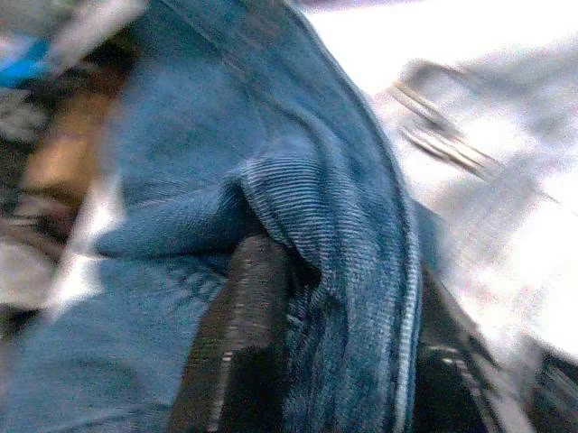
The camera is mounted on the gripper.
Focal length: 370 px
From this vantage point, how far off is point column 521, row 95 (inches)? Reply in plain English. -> About 8.7 inches from the camera.
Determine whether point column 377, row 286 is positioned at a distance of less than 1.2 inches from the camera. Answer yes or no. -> No.
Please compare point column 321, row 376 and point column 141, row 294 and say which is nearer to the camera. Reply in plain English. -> It's point column 321, row 376.
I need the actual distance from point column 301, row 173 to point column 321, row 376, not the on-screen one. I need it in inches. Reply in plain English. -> It's about 1.7 inches.
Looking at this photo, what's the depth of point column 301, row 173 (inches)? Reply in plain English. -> 3.4 inches.
